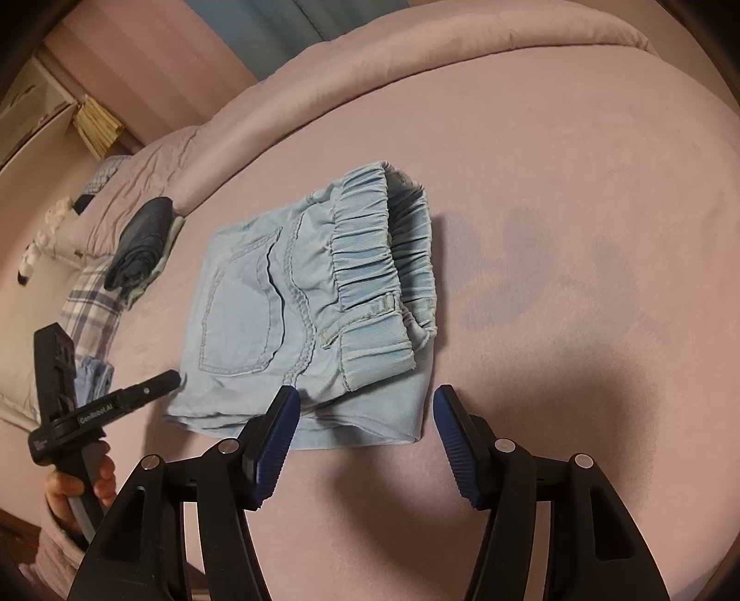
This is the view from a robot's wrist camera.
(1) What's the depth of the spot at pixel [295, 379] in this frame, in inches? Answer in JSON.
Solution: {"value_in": 5.6}
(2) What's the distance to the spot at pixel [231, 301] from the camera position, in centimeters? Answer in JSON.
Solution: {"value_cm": 20.5}
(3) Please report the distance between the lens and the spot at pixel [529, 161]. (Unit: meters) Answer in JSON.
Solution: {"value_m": 0.170}
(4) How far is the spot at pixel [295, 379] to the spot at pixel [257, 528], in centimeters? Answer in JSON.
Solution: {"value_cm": 10.4}
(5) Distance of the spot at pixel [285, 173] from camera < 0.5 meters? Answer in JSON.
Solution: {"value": true}
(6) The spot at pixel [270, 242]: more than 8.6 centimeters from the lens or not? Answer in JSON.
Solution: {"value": true}
